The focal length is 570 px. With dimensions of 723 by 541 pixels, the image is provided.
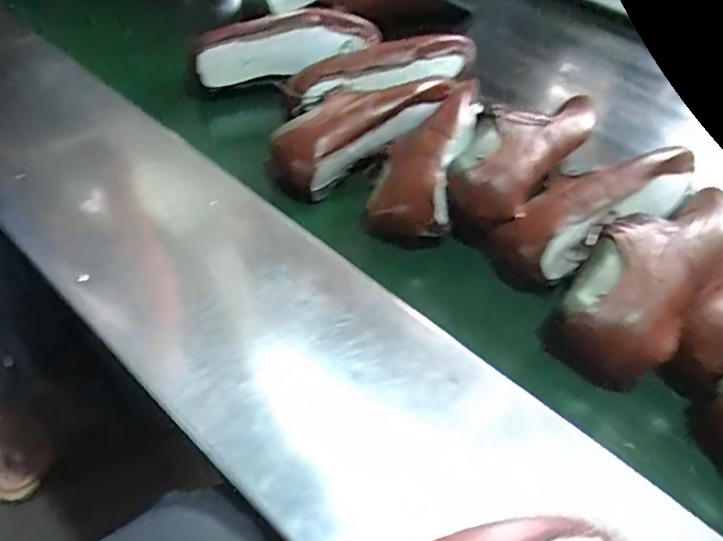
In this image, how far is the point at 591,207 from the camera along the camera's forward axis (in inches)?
22.49

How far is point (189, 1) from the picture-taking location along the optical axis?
113.9 cm

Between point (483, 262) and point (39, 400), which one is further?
point (39, 400)

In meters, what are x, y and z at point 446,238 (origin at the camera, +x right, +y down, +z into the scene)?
(0.095, -0.036, 0.633)

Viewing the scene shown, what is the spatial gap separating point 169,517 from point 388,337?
9.22 inches

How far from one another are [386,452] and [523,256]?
257 mm

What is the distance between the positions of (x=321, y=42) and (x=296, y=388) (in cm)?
54.2

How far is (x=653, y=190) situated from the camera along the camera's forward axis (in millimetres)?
603

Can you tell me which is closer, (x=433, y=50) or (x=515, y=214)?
(x=515, y=214)

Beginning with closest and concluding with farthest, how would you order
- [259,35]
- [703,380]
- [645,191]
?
[703,380]
[645,191]
[259,35]

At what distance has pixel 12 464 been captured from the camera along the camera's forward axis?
3.432ft

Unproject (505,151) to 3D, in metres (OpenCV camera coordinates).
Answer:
(0.160, -0.133, 0.628)

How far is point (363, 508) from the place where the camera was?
0.429 m

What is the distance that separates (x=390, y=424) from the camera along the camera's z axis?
471 millimetres

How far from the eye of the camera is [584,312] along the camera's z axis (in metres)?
0.518

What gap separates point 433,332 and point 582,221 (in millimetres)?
194

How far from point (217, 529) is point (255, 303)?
0.201 metres

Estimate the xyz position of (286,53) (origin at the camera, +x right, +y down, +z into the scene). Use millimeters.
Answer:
(-106, -308, 803)

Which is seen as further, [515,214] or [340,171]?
[340,171]

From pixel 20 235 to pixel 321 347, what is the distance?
406 millimetres

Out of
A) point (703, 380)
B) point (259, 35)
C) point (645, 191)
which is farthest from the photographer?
point (259, 35)

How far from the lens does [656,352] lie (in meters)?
0.505

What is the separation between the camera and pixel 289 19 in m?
0.786
